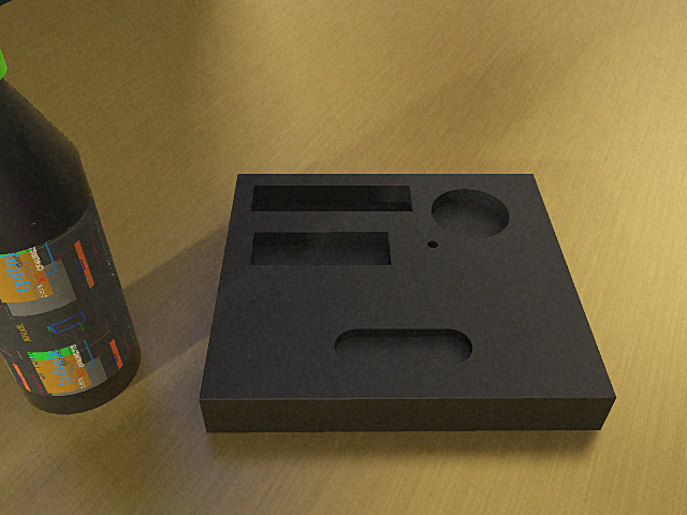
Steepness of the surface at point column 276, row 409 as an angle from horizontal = 90°
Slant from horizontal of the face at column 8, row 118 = 65°
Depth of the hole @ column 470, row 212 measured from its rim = 1.0 cm
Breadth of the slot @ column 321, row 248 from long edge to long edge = 2.7 cm
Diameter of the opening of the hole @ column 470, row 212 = 4.5 cm
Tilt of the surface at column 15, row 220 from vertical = 0°
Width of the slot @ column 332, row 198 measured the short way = 2.5 cm
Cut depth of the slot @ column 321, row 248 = 1.0 cm
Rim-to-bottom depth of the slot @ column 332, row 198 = 1.5 cm
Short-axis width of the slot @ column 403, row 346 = 2.1 cm
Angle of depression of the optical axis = 43°
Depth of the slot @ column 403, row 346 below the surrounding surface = 0.6 cm
